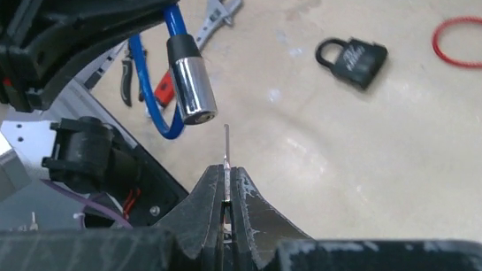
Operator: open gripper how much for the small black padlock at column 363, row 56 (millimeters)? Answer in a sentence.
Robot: The physical width of the small black padlock at column 363, row 56 comes out to 52 mm.
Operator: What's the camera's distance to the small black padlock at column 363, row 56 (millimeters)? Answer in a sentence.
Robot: From the lens, the small black padlock at column 363, row 56 is about 466 mm away.
